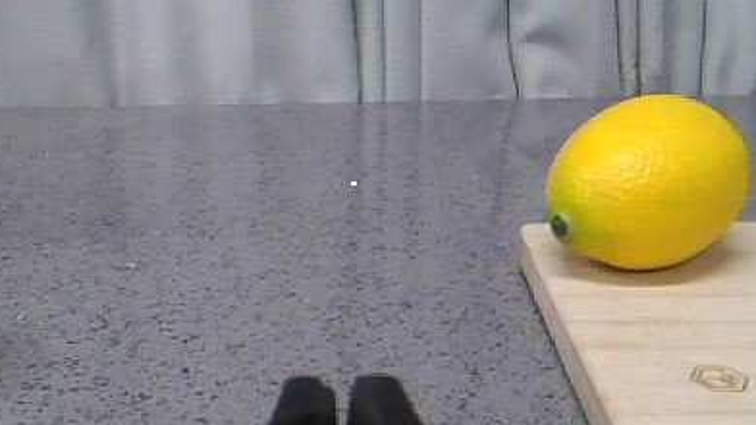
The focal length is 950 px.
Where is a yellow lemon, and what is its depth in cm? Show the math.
Pixel: (647, 182)
Endpoints: (579, 252), (718, 113)
Size in the image = √((718 - 579)² + (252 - 113)²) = 197 px
Actual size ≈ 7.7 cm
Depth = focal length × actual size / size in the image = 950 × 7.7 / 197 = 37.1 cm
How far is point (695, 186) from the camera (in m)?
0.35
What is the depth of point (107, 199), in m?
0.53
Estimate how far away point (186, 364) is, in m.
0.35
